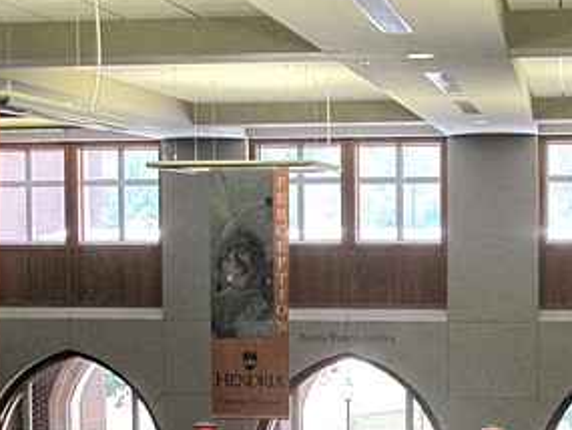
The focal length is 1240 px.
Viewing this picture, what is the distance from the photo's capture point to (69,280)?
754 inches

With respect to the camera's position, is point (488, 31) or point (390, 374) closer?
point (488, 31)

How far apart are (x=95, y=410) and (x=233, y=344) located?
7.36 m

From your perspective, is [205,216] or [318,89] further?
[205,216]

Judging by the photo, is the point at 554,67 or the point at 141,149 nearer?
the point at 554,67

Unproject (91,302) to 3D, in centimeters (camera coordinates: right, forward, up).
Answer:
(-292, 1912, -133)

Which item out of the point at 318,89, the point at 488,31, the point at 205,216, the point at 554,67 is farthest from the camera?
the point at 205,216

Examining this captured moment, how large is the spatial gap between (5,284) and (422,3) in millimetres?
12977

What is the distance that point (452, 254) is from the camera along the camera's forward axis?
17766 millimetres

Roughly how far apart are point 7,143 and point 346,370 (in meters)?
6.16

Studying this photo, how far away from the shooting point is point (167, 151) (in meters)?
18.9

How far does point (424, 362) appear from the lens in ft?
58.3

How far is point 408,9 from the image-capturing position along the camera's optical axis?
7.76 metres

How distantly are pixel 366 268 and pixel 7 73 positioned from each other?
308 inches

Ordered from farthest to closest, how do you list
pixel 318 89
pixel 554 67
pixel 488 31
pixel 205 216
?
pixel 205 216, pixel 318 89, pixel 554 67, pixel 488 31

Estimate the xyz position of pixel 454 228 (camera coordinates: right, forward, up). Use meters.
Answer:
(2.43, 17.77, -0.18)

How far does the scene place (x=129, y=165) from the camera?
19200 millimetres

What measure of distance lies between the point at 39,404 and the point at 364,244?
5.85 metres

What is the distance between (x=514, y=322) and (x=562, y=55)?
8.05m

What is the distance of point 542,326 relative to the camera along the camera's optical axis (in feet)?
57.0

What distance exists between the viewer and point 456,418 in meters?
17.6

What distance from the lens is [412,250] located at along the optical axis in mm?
18033

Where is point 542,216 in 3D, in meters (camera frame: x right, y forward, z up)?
(3.69, 17.63, -0.01)
